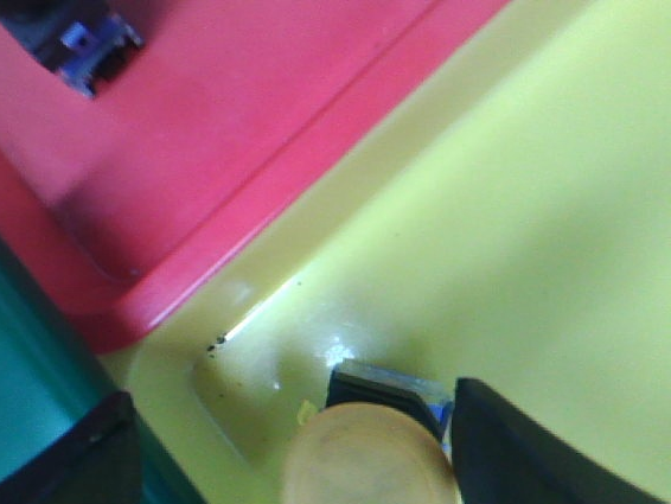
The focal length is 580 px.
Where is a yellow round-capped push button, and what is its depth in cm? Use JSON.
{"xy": [370, 484], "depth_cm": 11.2}
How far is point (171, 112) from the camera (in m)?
0.21
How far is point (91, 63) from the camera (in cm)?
20.2
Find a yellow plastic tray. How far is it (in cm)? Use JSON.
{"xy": [541, 225], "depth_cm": 19.2}
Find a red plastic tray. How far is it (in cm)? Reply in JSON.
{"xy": [256, 131], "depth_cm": 20.8}
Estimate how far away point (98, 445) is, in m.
0.09
